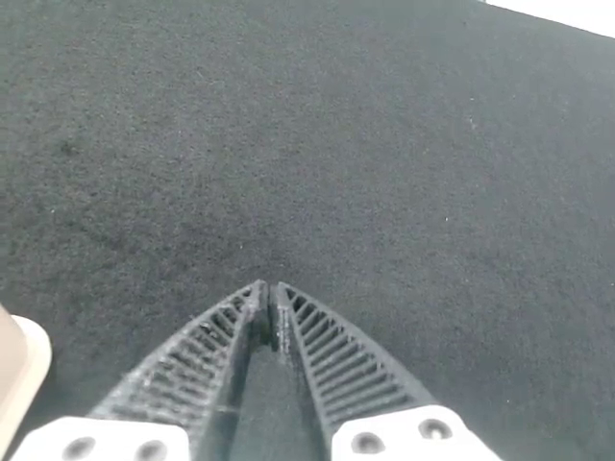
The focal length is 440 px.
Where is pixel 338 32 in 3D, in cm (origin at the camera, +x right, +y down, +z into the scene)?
(2.6, -13.5, 30.8)

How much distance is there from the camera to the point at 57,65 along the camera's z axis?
24.7 centimetres

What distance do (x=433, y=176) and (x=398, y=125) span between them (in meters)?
0.041

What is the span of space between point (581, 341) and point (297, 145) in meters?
0.180

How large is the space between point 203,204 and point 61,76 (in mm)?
114

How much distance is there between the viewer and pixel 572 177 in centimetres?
27.8

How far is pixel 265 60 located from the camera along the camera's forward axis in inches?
11.03

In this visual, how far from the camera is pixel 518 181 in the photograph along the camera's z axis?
26.7 cm

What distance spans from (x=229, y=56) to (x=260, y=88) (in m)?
0.033

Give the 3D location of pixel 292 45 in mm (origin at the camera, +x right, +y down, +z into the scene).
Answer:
(-6, -119, 291)

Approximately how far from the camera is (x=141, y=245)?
20.3 cm

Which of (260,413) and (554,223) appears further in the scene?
(554,223)

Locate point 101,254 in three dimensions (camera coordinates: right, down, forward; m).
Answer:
(-0.090, 0.014, 0.196)

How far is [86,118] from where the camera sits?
23.3cm

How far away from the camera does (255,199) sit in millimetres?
226

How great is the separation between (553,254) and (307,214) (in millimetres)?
140

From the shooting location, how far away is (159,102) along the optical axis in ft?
0.812

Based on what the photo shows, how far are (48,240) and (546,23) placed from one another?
39.7 centimetres

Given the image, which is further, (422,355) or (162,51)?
(162,51)

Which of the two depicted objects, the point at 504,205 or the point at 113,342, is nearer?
the point at 113,342

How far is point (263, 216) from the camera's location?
222 millimetres
